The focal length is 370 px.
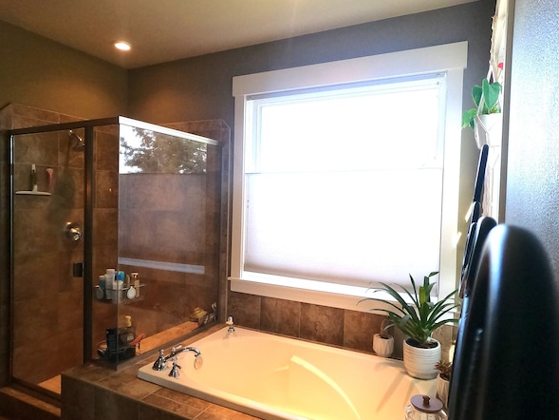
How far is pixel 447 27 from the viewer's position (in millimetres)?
2244

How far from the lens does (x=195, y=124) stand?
3031 millimetres

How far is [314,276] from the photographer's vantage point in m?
2.64

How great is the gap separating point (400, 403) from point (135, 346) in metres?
1.62

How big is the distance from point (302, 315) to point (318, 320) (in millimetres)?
122

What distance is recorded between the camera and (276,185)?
108 inches

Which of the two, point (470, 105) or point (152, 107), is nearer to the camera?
point (470, 105)

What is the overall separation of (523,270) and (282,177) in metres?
2.50

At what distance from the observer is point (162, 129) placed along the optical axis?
254 cm

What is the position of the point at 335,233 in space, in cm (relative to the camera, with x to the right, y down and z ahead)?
(38, 16, 256)

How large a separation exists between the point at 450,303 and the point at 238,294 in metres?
1.49

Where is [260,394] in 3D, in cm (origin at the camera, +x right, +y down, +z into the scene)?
(-13, 121, 242)

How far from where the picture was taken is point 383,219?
2.42 meters

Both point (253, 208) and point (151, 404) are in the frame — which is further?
point (253, 208)

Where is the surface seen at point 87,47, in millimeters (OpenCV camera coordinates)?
(-1499, -1272, 2898)

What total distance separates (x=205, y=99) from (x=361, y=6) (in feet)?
4.48

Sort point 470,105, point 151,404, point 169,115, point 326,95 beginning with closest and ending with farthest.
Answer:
point 151,404 → point 470,105 → point 326,95 → point 169,115

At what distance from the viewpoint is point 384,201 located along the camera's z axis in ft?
7.96

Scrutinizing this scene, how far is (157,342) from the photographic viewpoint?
250 centimetres

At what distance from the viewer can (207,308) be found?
114 inches

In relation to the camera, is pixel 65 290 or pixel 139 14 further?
pixel 65 290

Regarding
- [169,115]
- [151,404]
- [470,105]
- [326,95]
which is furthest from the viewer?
[169,115]

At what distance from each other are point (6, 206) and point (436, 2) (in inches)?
122
